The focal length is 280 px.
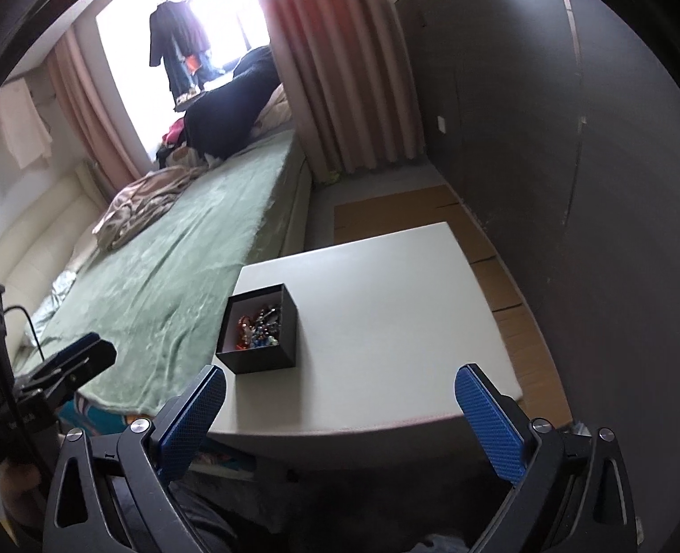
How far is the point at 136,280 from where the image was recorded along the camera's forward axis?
2.400 feet

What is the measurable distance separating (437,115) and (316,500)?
173.5 centimetres

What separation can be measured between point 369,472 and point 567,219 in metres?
0.80

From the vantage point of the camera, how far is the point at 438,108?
3.938 ft

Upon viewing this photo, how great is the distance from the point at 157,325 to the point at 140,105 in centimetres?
217.5

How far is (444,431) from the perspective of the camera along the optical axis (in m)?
0.29

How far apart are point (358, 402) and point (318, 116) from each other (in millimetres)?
1665

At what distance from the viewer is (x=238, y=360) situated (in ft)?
1.15

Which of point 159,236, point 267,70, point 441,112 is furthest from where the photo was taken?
point 267,70

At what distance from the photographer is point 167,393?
1.237ft

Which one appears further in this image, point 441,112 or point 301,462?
point 441,112

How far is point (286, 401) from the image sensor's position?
328 mm

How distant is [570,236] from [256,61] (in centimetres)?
194.4

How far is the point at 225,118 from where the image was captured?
4.650 feet

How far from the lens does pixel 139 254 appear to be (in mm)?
899

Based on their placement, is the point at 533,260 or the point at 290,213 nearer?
the point at 533,260

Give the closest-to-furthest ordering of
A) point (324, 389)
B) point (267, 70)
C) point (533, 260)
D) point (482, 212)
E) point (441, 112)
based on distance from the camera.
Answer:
point (324, 389) < point (533, 260) < point (482, 212) < point (441, 112) < point (267, 70)

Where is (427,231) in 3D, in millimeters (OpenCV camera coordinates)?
(166, -87, 499)

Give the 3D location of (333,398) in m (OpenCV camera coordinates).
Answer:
(-0.007, 0.151, 0.318)

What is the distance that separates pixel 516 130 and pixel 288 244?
85.8cm

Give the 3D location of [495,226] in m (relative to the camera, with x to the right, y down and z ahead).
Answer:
(0.622, -0.205, 0.965)

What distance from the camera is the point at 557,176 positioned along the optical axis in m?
0.48

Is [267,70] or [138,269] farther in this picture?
[267,70]
